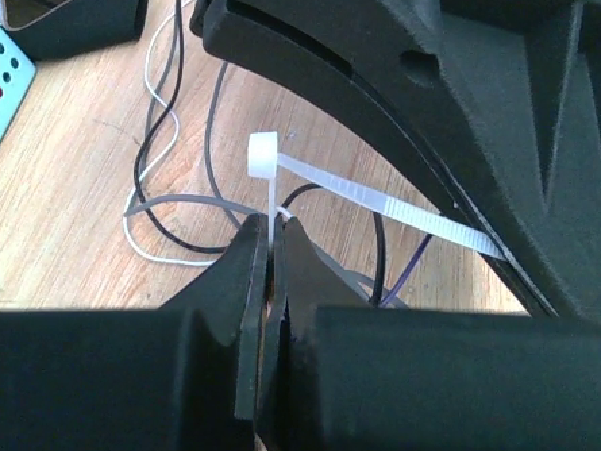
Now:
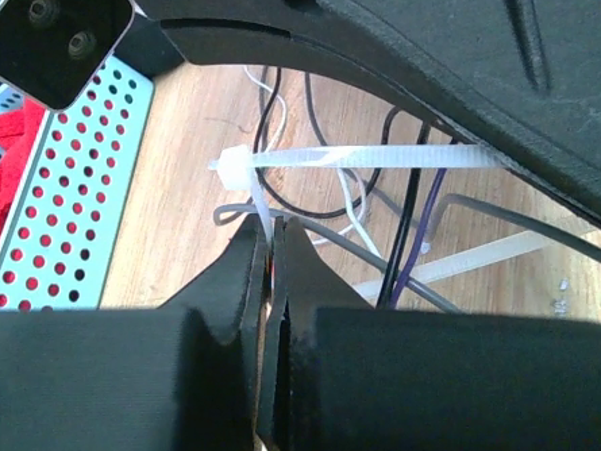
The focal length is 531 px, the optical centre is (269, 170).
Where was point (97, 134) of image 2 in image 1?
out of view
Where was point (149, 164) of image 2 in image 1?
[15, 152]
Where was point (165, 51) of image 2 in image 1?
[62, 40]
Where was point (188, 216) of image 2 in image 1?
[57, 218]
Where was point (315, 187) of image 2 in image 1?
[211, 216]
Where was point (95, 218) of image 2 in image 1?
out of view
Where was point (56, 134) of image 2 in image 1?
out of view
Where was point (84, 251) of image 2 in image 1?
out of view
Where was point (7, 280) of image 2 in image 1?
out of view
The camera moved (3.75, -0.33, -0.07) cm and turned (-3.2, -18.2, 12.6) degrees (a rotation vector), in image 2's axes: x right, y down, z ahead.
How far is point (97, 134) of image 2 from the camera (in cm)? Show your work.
In image 1: out of view, so can't triangulate
Estimated depth ≈ 40.6 cm
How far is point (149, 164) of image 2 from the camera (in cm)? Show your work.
In image 1: (15, 152)
Lens distortion: small
With the camera's turn undone = (15, 152) rotated by (3.2, 18.2, -12.6) degrees = (198, 159)
Shift in x = 198 − 149 = 49 px
Pixels from centre = 198 − 269 = -71 px
Depth = (focal length × move right − pixels from centre × move ahead) / shift = (531 × 3.75 − (-71) × (-0.07)) / 49 = (1991.25 − 4.97) / 49 = 1986.28 / 49 = 40.5 cm
